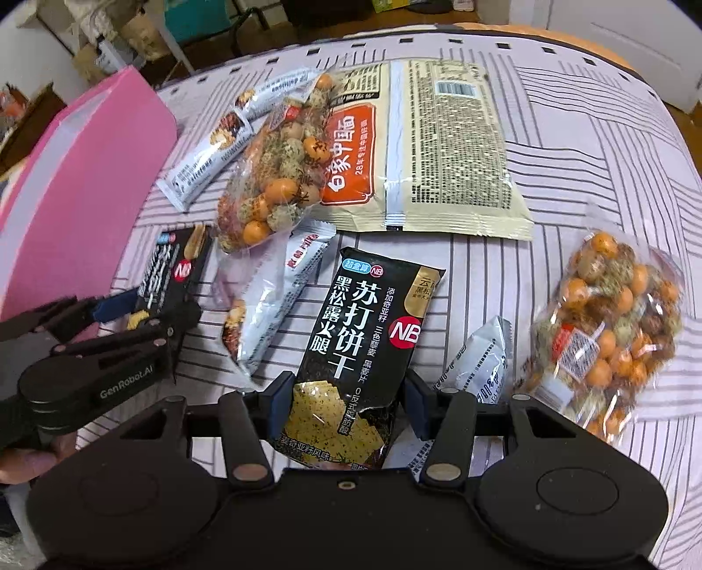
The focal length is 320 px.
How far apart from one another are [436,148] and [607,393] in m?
0.168

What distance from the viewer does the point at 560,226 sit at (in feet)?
0.580

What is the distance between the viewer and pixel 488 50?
0.247 metres

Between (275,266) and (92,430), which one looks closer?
(275,266)

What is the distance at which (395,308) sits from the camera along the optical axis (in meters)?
0.131

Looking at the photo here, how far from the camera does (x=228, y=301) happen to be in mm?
175

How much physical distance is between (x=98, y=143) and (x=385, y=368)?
29.5cm

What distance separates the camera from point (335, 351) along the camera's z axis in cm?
13.2

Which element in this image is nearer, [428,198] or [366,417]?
[366,417]

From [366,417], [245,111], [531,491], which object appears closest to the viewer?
[531,491]

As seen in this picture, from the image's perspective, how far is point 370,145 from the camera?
180mm

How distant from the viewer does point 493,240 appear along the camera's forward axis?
18.6 cm

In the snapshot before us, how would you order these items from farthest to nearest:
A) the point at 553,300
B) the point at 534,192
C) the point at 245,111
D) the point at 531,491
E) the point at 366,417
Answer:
the point at 245,111
the point at 534,192
the point at 553,300
the point at 366,417
the point at 531,491

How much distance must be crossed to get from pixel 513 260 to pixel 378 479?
0.545ft

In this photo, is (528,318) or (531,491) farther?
(528,318)

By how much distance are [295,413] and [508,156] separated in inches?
8.58

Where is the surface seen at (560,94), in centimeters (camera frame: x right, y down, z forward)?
(20.0, -19.8, 20.9)

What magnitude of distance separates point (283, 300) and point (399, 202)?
0.279 feet

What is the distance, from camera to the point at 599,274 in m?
0.133

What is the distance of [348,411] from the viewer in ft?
0.404

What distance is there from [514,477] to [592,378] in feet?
0.395

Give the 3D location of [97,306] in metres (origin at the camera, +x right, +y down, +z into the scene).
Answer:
(-0.143, 0.000, 0.149)

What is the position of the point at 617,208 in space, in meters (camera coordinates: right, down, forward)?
(0.196, -0.071, 0.169)
